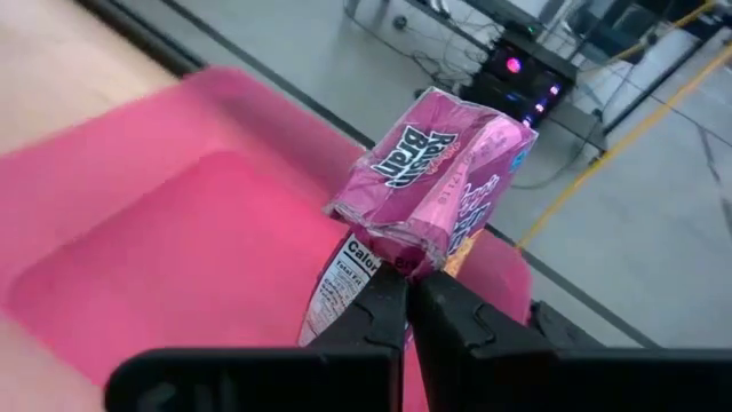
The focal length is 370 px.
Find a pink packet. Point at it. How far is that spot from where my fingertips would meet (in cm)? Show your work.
Where the fingertips would meet: pixel (404, 271), depth: about 10.9 cm
Pink packet: pixel (426, 182), depth: about 9.9 cm
Ahead = object depth - fingertip depth = 9.9 - 10.9 = -1.0 cm
Right of the fingertips: about 0.5 cm
Down from the fingertips: about -2.5 cm
Straight-line distance = sqrt(ahead^2 + right^2 + down^2) = sqrt((-1.0)^2 + 0.5^2 + (-2.5)^2) = 2.7 cm
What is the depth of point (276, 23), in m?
2.229
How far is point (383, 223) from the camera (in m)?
0.095
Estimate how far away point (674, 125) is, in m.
3.609
